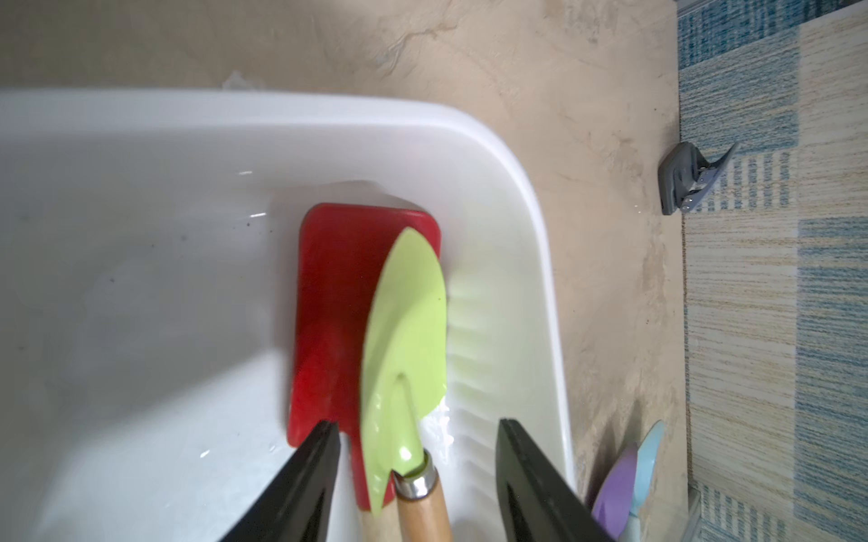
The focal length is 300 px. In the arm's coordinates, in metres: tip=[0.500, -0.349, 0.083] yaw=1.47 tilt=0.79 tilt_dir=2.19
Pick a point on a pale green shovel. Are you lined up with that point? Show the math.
Pale green shovel: at (403, 329)
Where the gripper would land if lowered vertically: (392, 414)
Error right in the picture ≈ 0.004 m
Error up in the picture ≈ 0.029 m
Picture right, in the arm's axes = (cos(yaw), sin(yaw)) = (cos(1.47), sin(1.47)) = (0.101, 0.995)
Picture up, in the arm's axes = (-sin(yaw), cos(yaw)) = (-0.995, 0.101)
Move = error right × picture right + error up × picture up = 0.004 × (0.101, 0.995) + 0.029 × (-0.995, 0.101) = (-0.028, 0.007) m
New position = tip + move = (0.500, -0.349) + (-0.028, 0.007) = (0.472, -0.342) m
Length of the move = √((-0.028)² + 0.007²) = 0.029 m
Lined up (within 0.02 m)? 0.029 ≥ 0.02, so no
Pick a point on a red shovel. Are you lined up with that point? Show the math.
Red shovel: at (328, 290)
Where the gripper would land if lowered vertically: (392, 414)
Error right in the picture ≈ -0.017 m
Error up in the picture ≈ 0.041 m
Picture right, in the arm's axes = (cos(yaw), sin(yaw)) = (cos(1.47), sin(1.47)) = (0.101, 0.995)
Picture up, in the arm's axes = (-sin(yaw), cos(yaw)) = (-0.995, 0.101)
Move = error right × picture right + error up × picture up = -0.017 × (0.101, 0.995) + 0.041 × (-0.995, 0.101) = (-0.043, -0.013) m
New position = tip + move = (0.500, -0.349) + (-0.043, -0.013) = (0.457, -0.362) m
Length of the move = √((-0.043)² + (-0.013)²) = 0.045 m
Lined up (within 0.02 m)? 0.045 ≥ 0.02, so no
